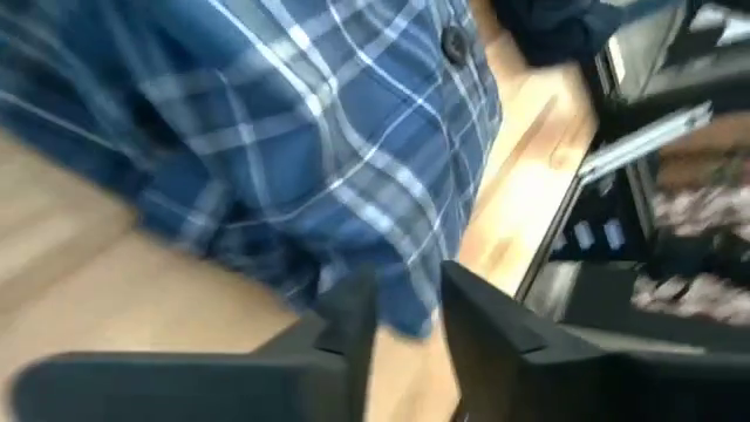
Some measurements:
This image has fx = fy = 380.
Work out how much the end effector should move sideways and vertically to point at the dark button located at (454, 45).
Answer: Roughly 0.025 m to the right and 0.069 m up.
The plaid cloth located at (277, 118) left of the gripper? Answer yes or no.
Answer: Yes
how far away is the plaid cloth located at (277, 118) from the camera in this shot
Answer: Its depth is about 0.116 m.
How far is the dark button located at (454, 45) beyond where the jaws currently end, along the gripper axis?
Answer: 0.098 m in the pointing direction.
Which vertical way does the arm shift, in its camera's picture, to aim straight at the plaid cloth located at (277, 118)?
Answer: Up in the wrist-cam view.
